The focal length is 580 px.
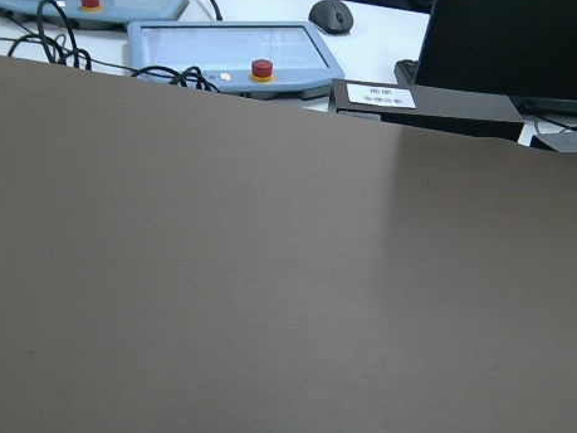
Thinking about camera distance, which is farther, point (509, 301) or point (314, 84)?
point (314, 84)

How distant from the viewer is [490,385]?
0.337 metres

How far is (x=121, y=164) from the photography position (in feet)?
1.570

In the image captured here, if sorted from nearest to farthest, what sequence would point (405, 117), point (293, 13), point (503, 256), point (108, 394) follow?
point (108, 394), point (503, 256), point (405, 117), point (293, 13)

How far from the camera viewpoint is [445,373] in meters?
0.342

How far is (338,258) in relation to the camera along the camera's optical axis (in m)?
0.413

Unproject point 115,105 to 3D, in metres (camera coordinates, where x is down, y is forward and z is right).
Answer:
(-0.105, 0.554, -0.164)

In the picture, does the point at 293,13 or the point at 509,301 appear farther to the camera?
the point at 293,13

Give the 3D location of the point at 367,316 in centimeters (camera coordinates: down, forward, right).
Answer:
(6.4, 37.2, 5.1)

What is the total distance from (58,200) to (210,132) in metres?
0.153

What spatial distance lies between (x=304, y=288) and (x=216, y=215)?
9.7cm

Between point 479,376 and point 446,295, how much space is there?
0.221 feet

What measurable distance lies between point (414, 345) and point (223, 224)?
163 millimetres

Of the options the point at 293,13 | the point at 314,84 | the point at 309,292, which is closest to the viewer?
the point at 309,292

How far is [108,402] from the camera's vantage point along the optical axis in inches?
12.07

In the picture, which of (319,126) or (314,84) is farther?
(314,84)

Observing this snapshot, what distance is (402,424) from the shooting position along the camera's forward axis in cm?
31.2

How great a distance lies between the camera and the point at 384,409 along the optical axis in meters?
0.318

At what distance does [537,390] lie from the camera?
0.338 meters

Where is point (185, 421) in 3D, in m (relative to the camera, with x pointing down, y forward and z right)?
(0.106, 0.302, -0.054)

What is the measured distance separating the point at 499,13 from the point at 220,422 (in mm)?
444

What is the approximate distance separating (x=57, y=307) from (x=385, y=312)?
0.204m

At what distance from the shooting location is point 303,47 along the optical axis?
89.8cm
